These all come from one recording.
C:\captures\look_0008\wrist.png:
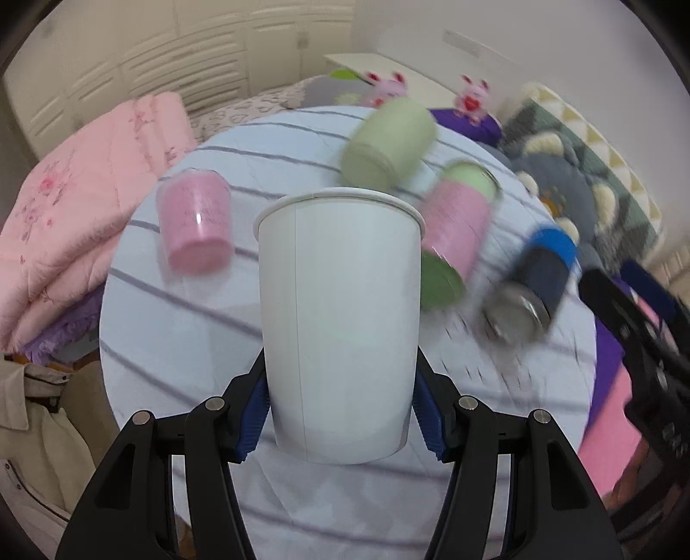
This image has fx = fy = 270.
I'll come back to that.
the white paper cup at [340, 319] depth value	8.4 centimetres
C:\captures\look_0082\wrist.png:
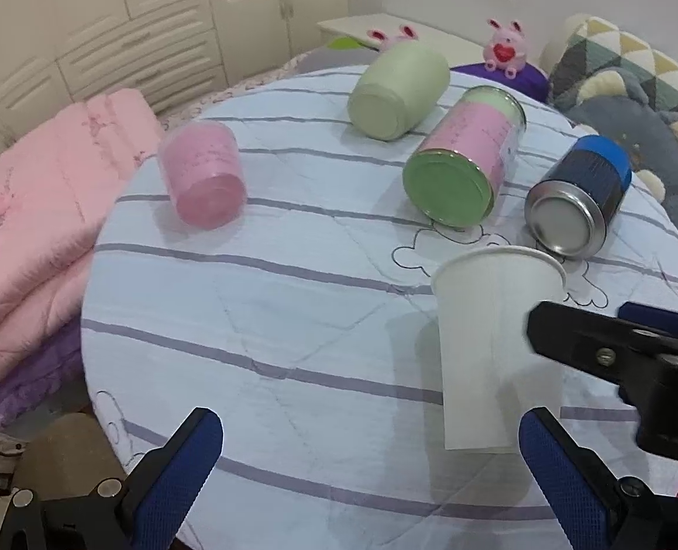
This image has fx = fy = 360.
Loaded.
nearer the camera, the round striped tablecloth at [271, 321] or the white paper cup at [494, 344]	the white paper cup
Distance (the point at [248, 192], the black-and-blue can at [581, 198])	24.9 centimetres
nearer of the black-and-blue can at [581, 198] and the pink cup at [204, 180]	the black-and-blue can
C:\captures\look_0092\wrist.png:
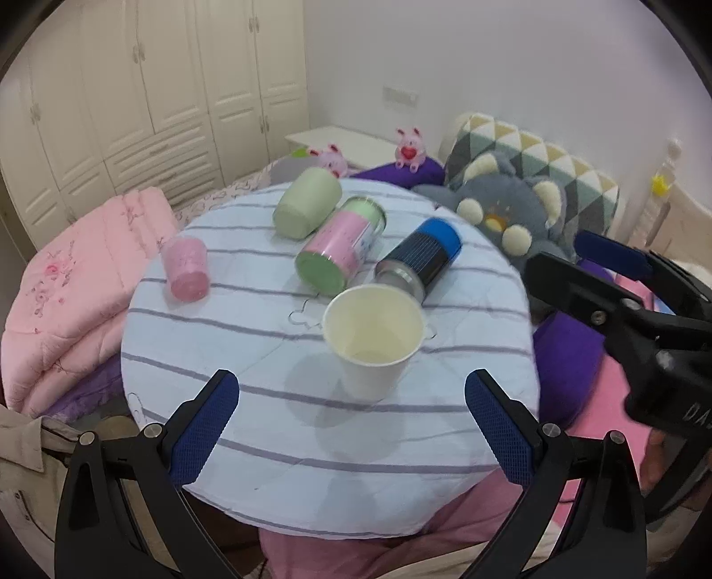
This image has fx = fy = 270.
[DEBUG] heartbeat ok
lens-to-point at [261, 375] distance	25.3 centimetres
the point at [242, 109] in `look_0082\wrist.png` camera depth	38.1 centimetres
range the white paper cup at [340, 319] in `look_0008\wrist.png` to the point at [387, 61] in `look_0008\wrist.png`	176.8 centimetres
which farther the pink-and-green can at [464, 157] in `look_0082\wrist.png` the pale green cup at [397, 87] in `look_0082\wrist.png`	the pale green cup
